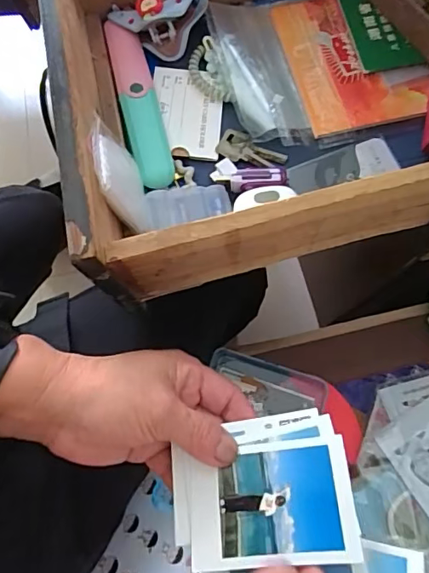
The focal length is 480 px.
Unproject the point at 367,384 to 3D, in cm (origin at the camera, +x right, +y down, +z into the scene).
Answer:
(14.2, 8.6, 45.3)

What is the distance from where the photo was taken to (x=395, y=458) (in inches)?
16.61

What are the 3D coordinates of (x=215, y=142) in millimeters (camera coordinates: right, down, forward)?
(2, -120, 380)

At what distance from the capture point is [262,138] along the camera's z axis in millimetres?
376

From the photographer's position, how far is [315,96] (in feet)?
1.252

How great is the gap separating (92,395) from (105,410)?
0.010m

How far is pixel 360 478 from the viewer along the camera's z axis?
0.427 metres

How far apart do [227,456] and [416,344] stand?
0.860 ft

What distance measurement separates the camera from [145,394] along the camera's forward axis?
0.863 ft

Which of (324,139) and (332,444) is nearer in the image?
(332,444)

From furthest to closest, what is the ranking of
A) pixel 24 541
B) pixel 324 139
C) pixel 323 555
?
pixel 324 139, pixel 24 541, pixel 323 555

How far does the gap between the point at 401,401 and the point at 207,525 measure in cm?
24.1

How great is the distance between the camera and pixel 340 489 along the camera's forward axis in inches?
10.29

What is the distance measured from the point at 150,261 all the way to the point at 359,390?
0.843 ft

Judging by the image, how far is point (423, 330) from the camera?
46.2 centimetres

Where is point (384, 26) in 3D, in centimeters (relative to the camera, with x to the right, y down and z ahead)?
(14.9, -22.7, 38.5)

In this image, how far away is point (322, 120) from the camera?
374 mm

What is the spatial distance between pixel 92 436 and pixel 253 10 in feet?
1.224

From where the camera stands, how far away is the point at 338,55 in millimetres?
389

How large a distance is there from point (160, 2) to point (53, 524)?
0.395 metres

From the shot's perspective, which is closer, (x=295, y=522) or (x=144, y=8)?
(x=295, y=522)

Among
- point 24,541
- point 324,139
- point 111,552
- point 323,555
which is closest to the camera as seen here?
point 323,555

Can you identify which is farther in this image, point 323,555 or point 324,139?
point 324,139
